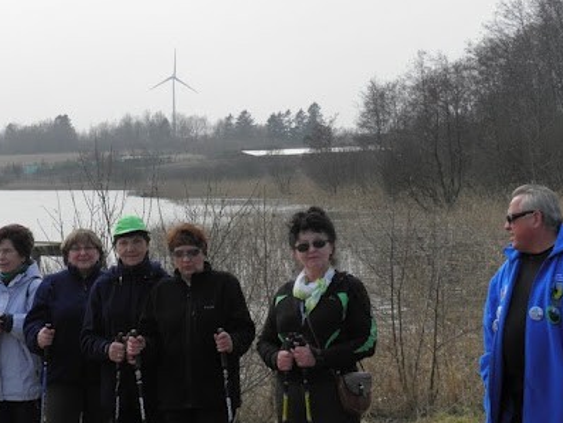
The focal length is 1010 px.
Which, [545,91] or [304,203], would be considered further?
[545,91]

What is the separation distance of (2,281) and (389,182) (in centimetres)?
3092

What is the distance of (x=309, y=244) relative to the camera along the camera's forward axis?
15.9ft

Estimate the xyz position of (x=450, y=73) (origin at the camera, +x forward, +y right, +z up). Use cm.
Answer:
(4337, 713, 586)

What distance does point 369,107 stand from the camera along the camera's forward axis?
144 feet

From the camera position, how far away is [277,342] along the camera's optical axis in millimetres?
5001

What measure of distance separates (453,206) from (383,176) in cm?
709

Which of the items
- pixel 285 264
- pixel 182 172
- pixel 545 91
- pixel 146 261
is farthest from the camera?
pixel 545 91

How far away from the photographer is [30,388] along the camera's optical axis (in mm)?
5795

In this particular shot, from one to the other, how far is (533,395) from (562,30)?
47086 mm

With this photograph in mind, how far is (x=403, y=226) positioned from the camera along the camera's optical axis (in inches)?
630

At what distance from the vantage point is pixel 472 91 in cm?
4238

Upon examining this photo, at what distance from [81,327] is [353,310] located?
1699 mm

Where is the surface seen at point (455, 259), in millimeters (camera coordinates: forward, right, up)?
(16200, 2757, -754)

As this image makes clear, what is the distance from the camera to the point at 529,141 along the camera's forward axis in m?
34.6

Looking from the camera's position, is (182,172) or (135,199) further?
(182,172)

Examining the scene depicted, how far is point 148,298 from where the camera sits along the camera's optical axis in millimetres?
5301

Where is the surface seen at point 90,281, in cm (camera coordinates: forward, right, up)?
(574, -110, -40)

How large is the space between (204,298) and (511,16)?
47576mm

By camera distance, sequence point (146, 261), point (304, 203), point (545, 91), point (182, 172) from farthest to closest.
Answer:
point (545, 91), point (304, 203), point (182, 172), point (146, 261)

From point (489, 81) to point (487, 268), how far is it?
31521mm

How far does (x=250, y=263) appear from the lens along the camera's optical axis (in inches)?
369

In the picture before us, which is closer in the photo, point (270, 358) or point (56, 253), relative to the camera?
point (270, 358)
